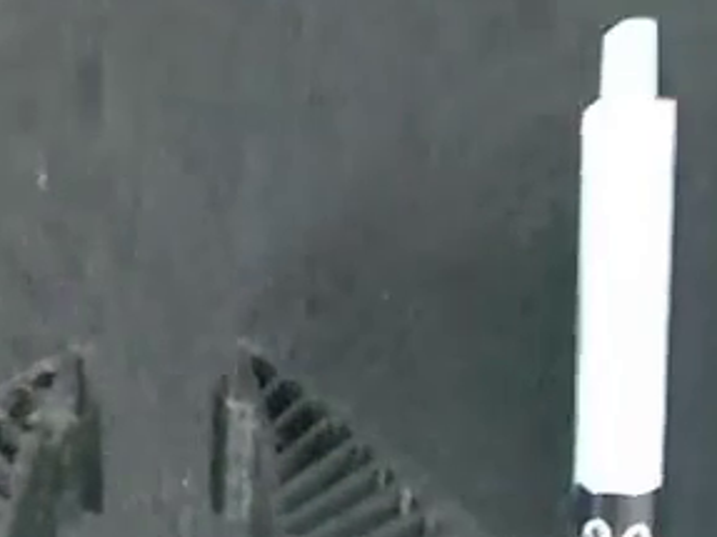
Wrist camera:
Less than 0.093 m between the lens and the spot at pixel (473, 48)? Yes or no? No
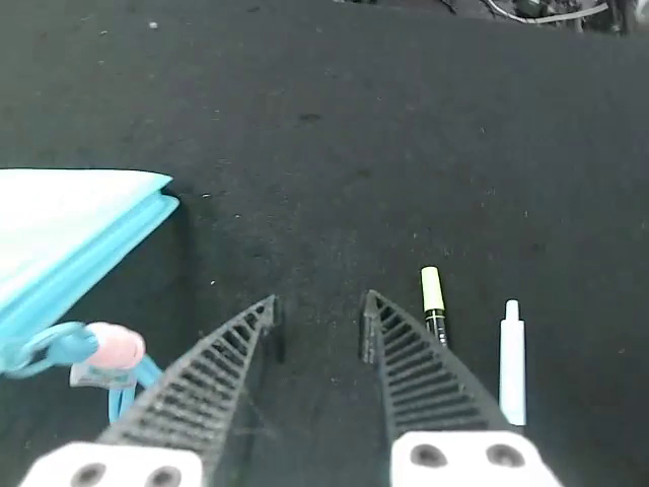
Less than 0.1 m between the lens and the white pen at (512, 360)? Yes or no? No
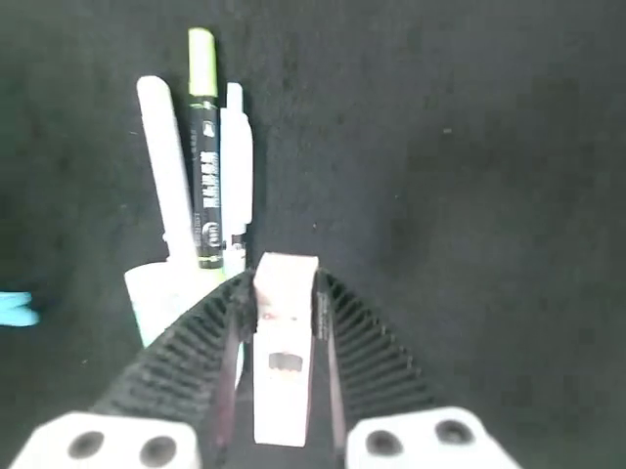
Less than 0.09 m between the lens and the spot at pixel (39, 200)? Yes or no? No
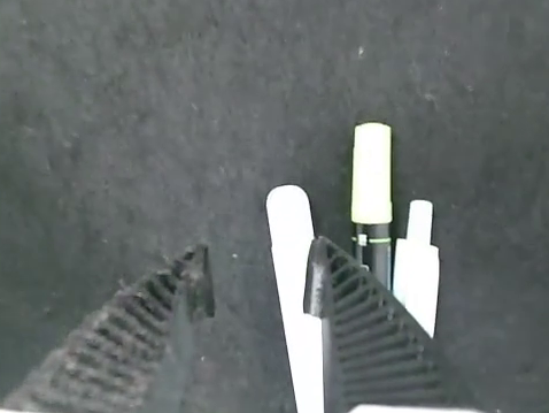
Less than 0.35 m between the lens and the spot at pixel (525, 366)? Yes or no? Yes
